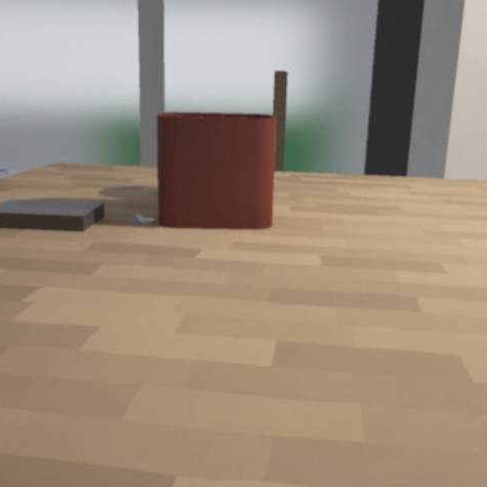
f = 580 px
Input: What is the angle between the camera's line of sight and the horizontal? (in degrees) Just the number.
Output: 15
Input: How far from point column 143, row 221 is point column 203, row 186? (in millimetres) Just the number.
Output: 84
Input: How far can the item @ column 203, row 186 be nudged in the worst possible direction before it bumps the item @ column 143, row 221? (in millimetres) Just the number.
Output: 4
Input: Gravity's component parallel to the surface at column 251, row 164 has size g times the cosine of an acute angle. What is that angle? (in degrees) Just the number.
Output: 0
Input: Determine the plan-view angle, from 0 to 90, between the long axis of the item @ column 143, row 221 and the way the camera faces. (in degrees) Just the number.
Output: 28
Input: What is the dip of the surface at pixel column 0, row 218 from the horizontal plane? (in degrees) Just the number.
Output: 89
